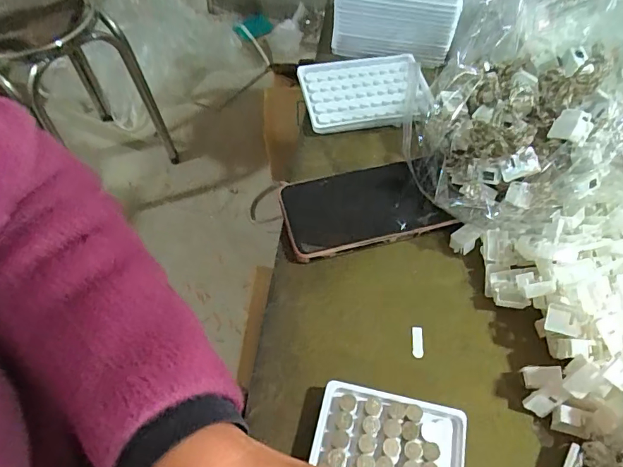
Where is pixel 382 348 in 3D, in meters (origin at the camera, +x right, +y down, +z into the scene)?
(0.053, 0.086, 0.339)

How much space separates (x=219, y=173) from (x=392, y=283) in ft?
3.642

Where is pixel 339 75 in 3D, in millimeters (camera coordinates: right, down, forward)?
(30, -169, 493)

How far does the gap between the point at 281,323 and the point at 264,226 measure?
967 mm

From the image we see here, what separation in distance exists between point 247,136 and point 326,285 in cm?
106.5

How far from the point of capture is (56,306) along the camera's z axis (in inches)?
9.41

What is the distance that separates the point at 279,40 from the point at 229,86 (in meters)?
0.287

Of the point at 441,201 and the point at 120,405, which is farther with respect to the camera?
the point at 441,201

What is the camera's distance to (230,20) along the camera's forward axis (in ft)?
5.385

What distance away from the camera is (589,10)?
0.462 metres

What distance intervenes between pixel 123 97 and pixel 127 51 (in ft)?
1.163

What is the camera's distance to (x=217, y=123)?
57.63 inches

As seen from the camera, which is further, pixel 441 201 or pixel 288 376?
pixel 441 201

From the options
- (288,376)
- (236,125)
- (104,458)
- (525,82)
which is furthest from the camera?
(236,125)

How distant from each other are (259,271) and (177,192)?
0.532 meters

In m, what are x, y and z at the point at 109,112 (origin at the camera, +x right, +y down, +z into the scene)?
(-0.604, -0.362, 1.420)

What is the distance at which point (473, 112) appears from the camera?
0.396 m

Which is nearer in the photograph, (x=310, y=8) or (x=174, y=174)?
(x=174, y=174)

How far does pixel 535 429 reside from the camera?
0.309 metres

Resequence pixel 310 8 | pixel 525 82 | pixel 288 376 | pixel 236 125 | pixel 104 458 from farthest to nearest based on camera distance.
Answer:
pixel 310 8, pixel 236 125, pixel 525 82, pixel 288 376, pixel 104 458

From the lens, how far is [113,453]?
206mm

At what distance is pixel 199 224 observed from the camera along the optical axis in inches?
52.37

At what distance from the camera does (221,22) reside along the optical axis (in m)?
1.619
